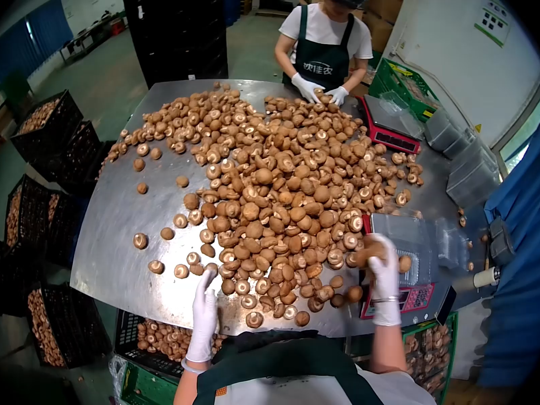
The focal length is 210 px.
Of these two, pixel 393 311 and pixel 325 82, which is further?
pixel 325 82

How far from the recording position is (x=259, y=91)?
3.116ft

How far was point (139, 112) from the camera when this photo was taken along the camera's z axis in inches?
34.53

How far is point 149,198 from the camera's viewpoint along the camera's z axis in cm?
63.2

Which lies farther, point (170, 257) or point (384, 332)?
point (170, 257)

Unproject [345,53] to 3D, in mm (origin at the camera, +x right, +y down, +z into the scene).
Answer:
(370, -705, 756)

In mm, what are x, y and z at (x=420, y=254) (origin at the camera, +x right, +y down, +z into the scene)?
(472, 157, 510)

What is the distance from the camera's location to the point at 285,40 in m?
0.801

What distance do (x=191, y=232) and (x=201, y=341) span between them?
0.344 meters

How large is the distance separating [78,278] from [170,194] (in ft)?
1.606

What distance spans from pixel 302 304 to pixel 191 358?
333 millimetres

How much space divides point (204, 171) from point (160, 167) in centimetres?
17.9

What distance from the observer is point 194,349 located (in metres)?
0.313

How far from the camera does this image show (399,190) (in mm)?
810

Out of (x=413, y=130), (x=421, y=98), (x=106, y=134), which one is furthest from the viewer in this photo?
(x=106, y=134)

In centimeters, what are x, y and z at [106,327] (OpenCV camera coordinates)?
(-125.1, 96.9, 101.7)

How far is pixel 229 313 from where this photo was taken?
50.7 cm

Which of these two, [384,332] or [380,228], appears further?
[380,228]

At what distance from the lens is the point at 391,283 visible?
0.338 metres

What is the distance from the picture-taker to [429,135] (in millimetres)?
955

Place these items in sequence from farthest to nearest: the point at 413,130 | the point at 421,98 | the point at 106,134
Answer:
1. the point at 106,134
2. the point at 421,98
3. the point at 413,130

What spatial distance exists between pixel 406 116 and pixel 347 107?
1.106 feet

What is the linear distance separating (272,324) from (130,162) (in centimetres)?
77.8
